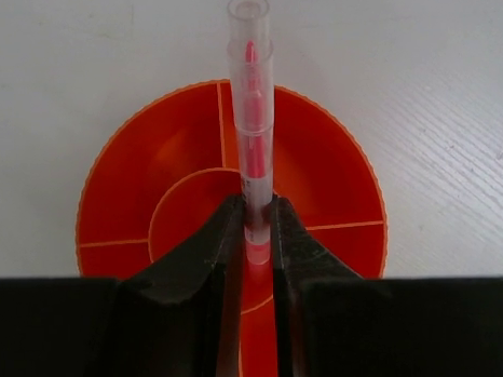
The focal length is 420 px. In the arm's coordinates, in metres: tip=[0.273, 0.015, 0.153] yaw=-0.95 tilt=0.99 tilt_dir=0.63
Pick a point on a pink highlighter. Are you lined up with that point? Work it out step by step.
Pink highlighter: pixel (249, 49)
Where the gripper would land if it went straight down: (259, 204)
Offset right in the picture ≈ 0.002 m
Offset up in the picture ≈ 0.033 m
Picture right, in the arm's axes = (cos(yaw), sin(yaw)) = (cos(-0.95), sin(-0.95)) = (0.582, -0.813)
Picture up, in the arm's axes = (-sin(yaw), cos(yaw)) = (0.813, 0.582)
Move = offset right · picture right + offset up · picture up = 0.002 · (0.582, -0.813) + 0.033 · (0.813, 0.582) = (0.028, 0.018) m
Goal = tip + move = (0.273, 0.015) + (0.028, 0.018) = (0.301, 0.033) m
Distance to move = √(0.028² + 0.018²) = 0.033 m
Lined up (within 0.02 m)? 0.033 ≥ 0.02, so no
